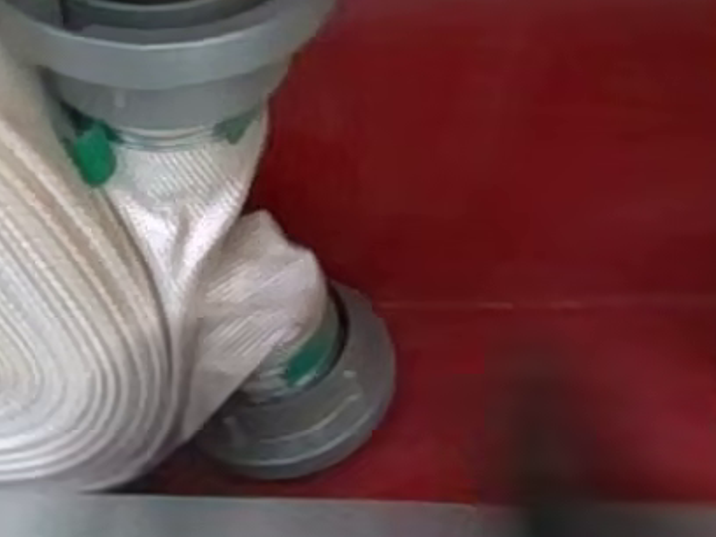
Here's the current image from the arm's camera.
Q1. Please estimate how far the surface at (146, 274) lies from the surface at (121, 488).
A1. The 3D distance between the surface at (146, 274) and the surface at (121, 488) comes to 146 millimetres.

Q2. Camera distance of the surface at (155, 192)?
A2. The photo places the surface at (155, 192) at a depth of 382 millimetres.

Q3. Are the camera and the surface at (188, 446) less than 240 millimetres apart? Write 1 for yes and 0 for no.
A3. 0

Q4. How far does the camera sit from the surface at (136, 111)?
A4. The surface at (136, 111) sits 349 millimetres from the camera.

